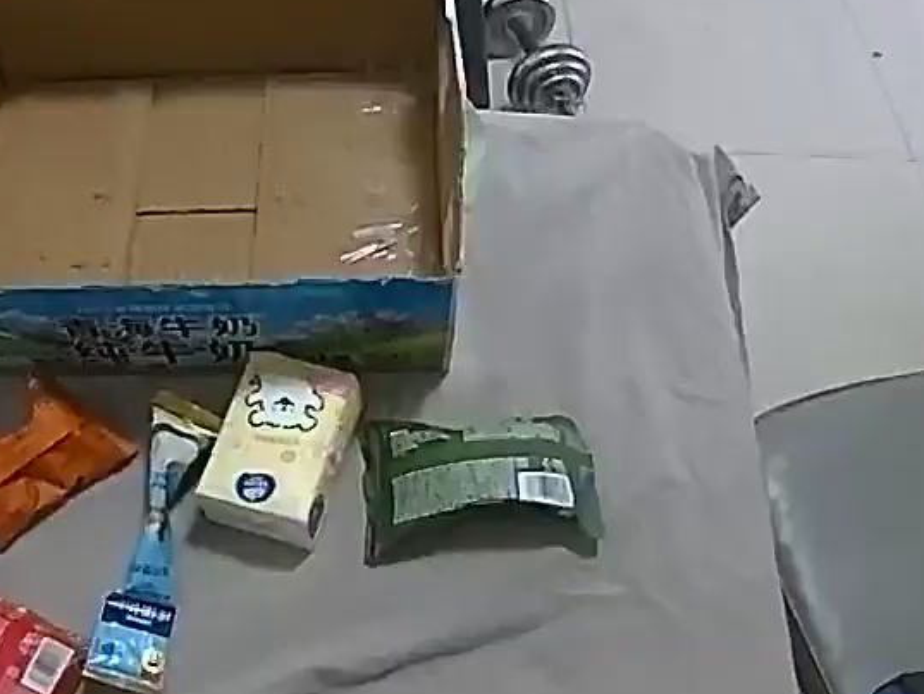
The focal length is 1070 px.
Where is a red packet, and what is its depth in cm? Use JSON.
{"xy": [18, 669], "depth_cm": 51.3}
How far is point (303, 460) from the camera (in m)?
0.56
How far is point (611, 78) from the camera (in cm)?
173.2
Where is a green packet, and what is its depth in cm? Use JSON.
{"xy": [525, 467], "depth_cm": 57.2}
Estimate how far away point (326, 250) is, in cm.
66.5
